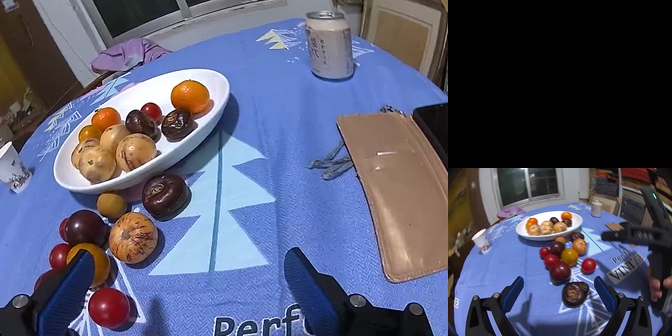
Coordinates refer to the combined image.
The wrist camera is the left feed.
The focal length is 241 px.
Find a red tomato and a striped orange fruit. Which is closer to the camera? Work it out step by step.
Red tomato: at (108, 306), depth ≈ 14.0 cm
Striped orange fruit: at (133, 237), depth ≈ 17.2 cm
Comparison: 14.0 < 17.2
Answer: red tomato
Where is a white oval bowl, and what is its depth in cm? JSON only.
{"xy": [220, 105], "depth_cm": 23.1}
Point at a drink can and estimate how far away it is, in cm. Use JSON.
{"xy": [329, 44], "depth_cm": 22.5}
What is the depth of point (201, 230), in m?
0.187
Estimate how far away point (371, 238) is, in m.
0.124
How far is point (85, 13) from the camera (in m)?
1.119
